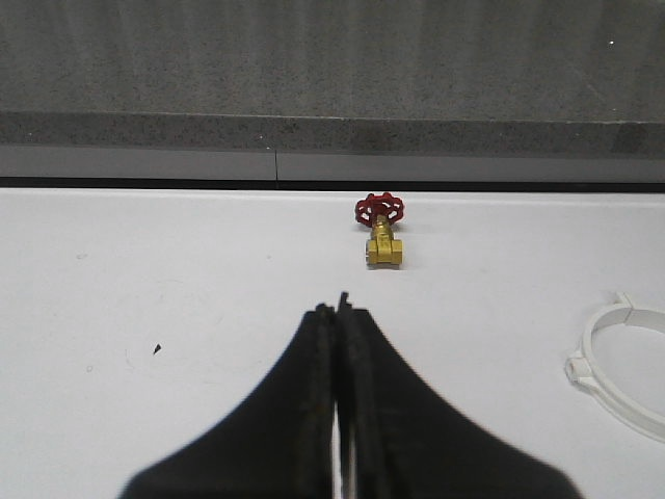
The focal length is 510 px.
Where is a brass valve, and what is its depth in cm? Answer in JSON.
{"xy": [377, 212], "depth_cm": 52.8}
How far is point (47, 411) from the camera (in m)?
0.38
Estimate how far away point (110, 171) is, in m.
0.59
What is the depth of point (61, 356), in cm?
41.5
